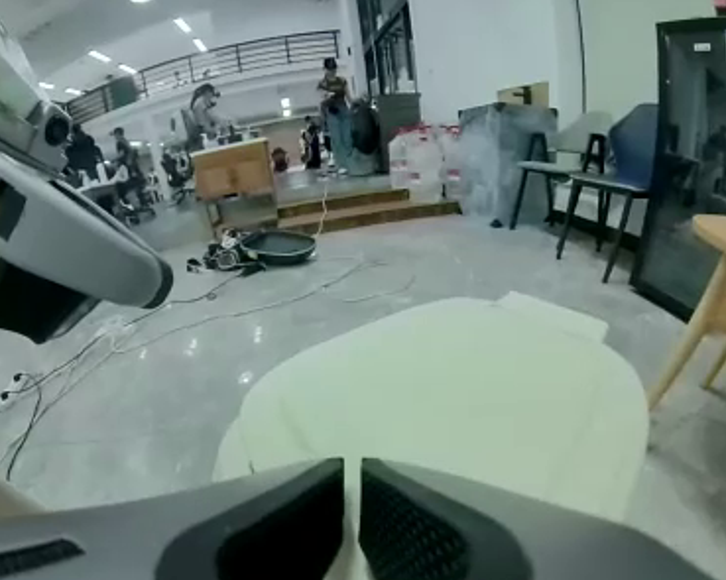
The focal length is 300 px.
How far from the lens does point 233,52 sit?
4.148 metres

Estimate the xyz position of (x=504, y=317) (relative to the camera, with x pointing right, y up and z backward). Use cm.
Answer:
(10.3, -1.9, -20.4)

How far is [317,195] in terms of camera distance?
8.412ft

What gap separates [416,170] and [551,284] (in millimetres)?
1582

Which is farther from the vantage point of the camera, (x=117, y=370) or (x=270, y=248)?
(x=270, y=248)

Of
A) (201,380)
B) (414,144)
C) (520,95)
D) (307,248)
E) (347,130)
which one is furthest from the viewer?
(347,130)

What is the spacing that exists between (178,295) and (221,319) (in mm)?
506

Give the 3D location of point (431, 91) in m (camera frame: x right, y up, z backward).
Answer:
(0.841, 2.435, -3.272)

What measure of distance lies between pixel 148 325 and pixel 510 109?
2.344 metres

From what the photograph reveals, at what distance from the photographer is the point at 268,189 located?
7.687 feet

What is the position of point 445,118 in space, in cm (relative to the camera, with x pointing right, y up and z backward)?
(94.7, 197.7, -315.1)

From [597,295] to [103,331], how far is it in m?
2.222

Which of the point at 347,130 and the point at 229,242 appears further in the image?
the point at 347,130

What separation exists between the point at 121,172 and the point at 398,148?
114.74 inches

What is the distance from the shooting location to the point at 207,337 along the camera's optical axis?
104.5 cm

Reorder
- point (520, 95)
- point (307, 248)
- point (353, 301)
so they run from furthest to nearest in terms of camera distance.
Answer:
point (520, 95), point (307, 248), point (353, 301)

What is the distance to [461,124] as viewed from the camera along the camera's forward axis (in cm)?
206.0

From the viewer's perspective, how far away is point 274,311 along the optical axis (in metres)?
1.170

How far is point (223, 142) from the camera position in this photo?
2.401 metres

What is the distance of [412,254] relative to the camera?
1.610m

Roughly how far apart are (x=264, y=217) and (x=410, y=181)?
1.270 metres

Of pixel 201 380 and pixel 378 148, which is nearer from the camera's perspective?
pixel 201 380

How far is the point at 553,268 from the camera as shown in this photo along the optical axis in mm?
1291
